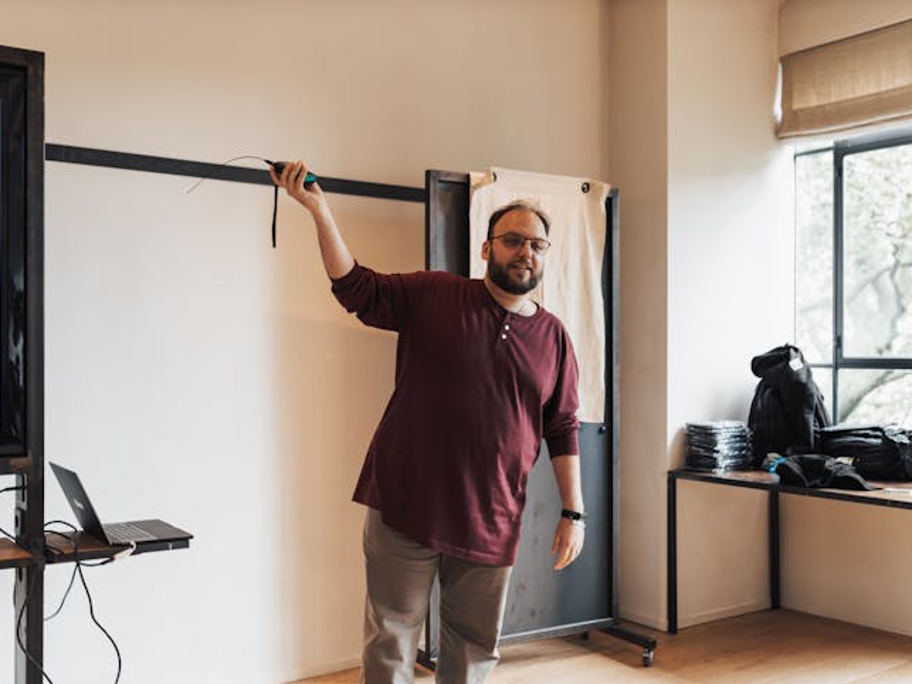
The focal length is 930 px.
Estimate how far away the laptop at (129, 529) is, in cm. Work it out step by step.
Edges: (49, 462), (192, 539)
True size ≈ 38.7 cm
Apparent size = sqrt((192 - 49)^2 + (539 - 462)^2) = 162 px
Distance from the camera = focal length * true size / apparent size = 930 * 38.7 / 162 = 222.2 cm
